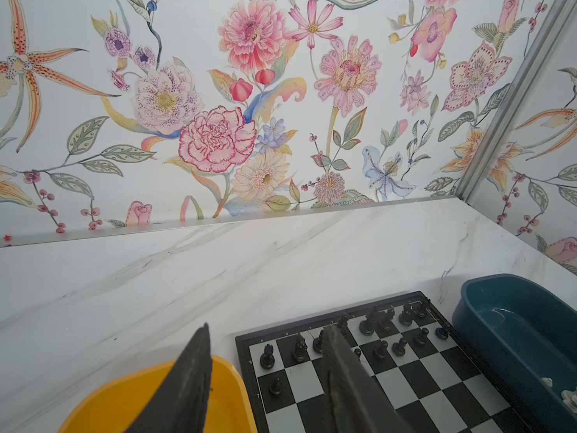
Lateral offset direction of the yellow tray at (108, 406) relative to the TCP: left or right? Left.
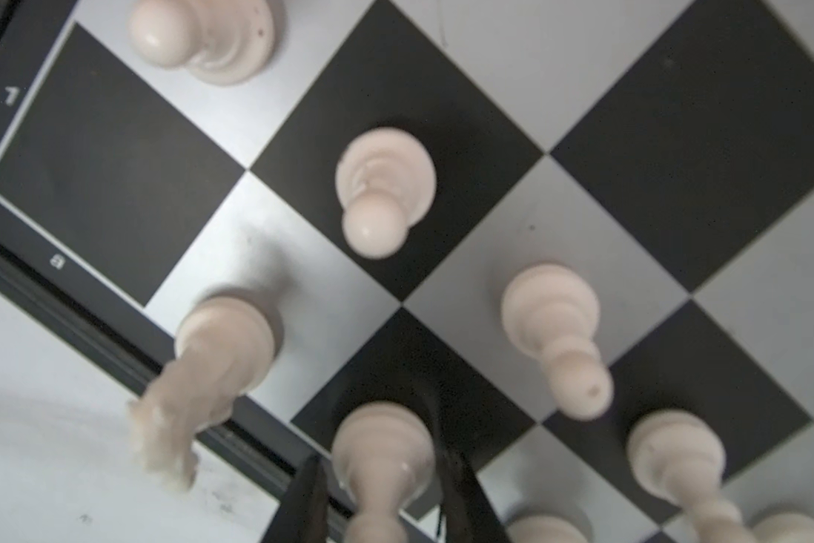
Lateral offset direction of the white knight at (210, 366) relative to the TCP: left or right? Left.
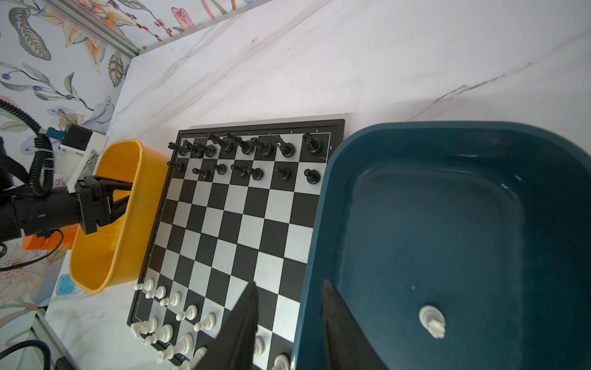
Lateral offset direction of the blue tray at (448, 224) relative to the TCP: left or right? Right.
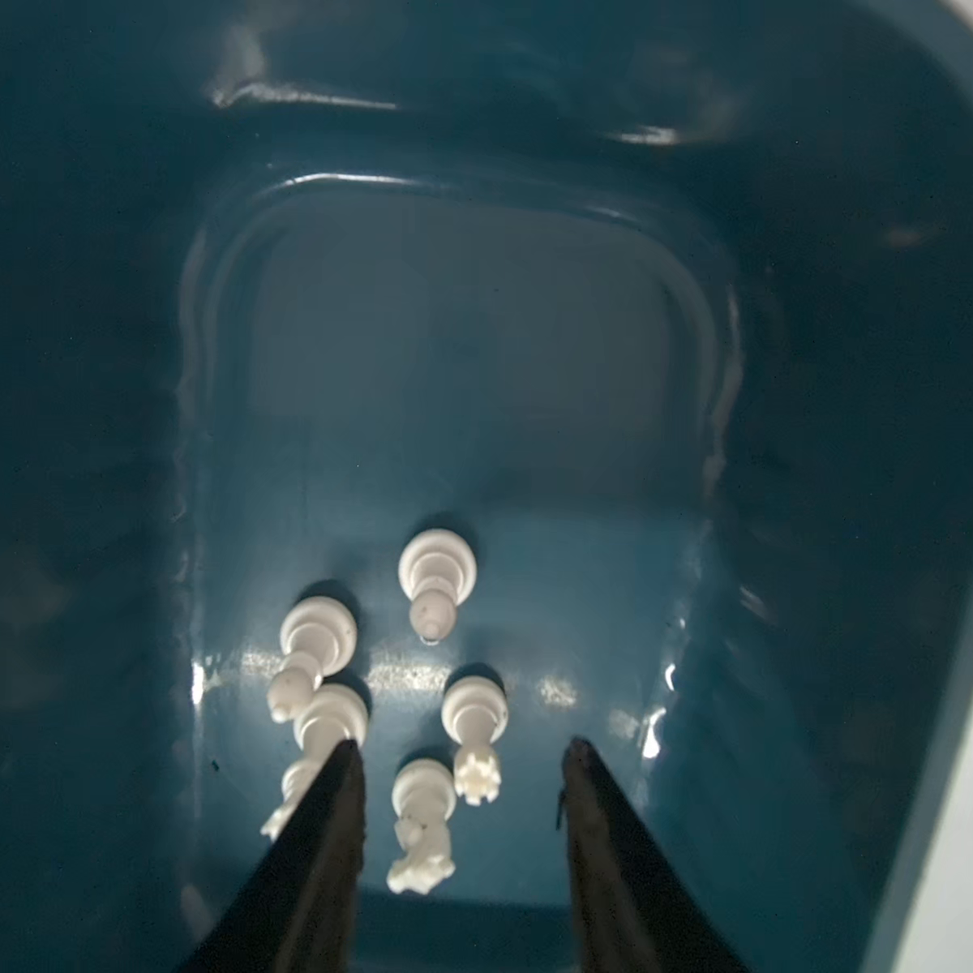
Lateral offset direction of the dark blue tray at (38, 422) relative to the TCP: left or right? Left.
